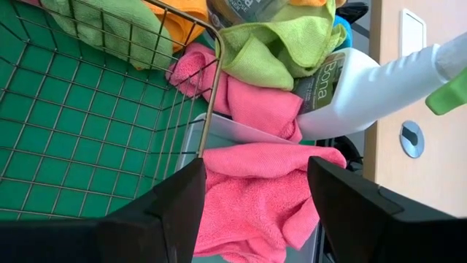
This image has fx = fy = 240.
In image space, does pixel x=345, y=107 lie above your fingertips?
yes
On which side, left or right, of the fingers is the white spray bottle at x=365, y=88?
right
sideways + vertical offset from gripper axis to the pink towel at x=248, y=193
0.9 centimeters to the right / 11.7 centimeters down
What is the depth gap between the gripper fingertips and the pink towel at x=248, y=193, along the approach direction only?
14.7 centimeters
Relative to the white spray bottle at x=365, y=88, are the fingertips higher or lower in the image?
lower
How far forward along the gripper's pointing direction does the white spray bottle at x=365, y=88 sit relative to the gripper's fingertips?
15.3 centimeters
